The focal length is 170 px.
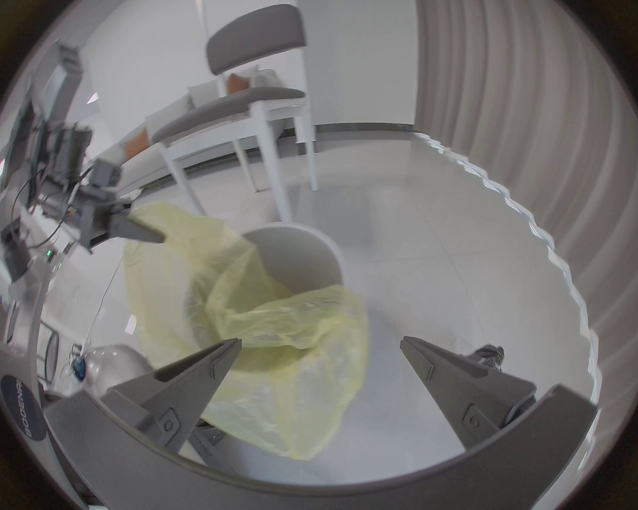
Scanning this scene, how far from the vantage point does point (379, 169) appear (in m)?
0.88

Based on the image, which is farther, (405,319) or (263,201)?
(263,201)

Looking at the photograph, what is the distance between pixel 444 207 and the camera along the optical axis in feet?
2.02

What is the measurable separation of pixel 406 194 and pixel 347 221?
0.34m

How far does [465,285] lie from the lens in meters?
0.39

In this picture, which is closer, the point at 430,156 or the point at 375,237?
the point at 375,237

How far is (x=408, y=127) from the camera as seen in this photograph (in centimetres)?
158.6

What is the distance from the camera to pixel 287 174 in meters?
0.96

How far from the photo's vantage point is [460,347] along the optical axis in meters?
0.30

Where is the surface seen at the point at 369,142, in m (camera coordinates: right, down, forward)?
(0.419, -0.950, 1.258)

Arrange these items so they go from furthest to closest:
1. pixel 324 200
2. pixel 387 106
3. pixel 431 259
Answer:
1. pixel 387 106
2. pixel 324 200
3. pixel 431 259

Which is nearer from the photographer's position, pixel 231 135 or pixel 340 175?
pixel 231 135

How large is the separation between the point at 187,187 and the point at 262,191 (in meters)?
0.43

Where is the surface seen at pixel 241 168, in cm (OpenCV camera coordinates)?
(-60.3, -67.9, 118.7)

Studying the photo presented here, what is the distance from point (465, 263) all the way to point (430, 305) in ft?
0.69

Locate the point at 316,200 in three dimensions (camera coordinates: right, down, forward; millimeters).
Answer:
(-11, -238, 728)

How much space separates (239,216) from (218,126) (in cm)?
47.2

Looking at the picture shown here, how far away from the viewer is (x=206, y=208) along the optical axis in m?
0.85

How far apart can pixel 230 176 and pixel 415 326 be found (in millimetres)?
1361

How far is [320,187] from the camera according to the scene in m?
0.80

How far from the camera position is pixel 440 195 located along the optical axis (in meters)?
0.68

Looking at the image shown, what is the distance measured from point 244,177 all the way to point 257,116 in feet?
2.87

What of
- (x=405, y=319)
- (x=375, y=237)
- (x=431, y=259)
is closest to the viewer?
(x=405, y=319)
